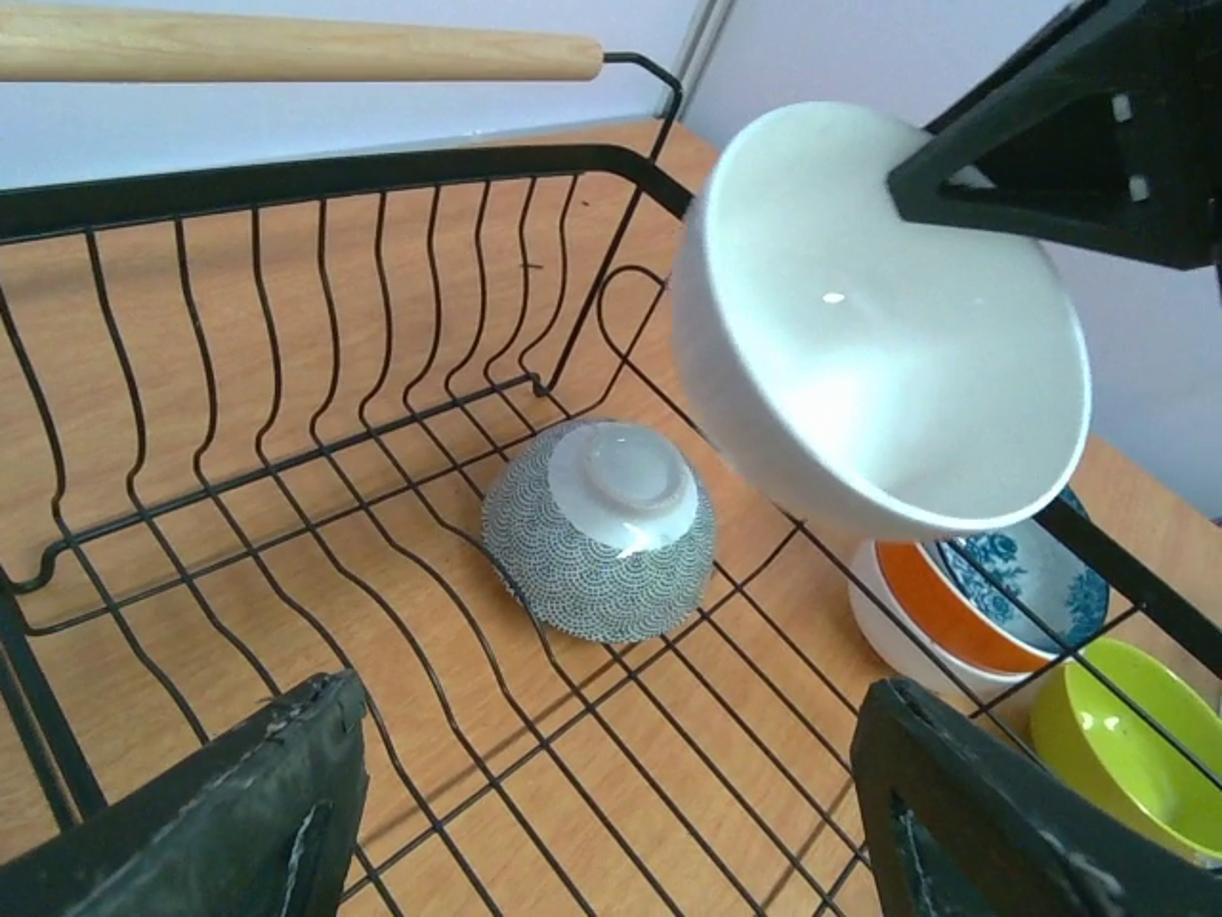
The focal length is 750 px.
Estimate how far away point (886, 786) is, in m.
0.084
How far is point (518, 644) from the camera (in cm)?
34.3
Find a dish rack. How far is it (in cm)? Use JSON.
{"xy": [277, 371], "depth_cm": 35.5}
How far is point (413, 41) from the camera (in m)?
0.265
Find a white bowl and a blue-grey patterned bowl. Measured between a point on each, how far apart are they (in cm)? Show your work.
White bowl: pixel (884, 635), depth: about 38.1 cm
Blue-grey patterned bowl: pixel (600, 526), depth: about 31.9 cm
Offset in the image plane: about 15.8 cm
Depth offset = 38.1 - 31.9 = 6.2 cm
Total distance = sqrt(offset in the image plane^2 + depth offset^2) = sqrt(15.8^2 + 6.2^2) = 17.0 cm
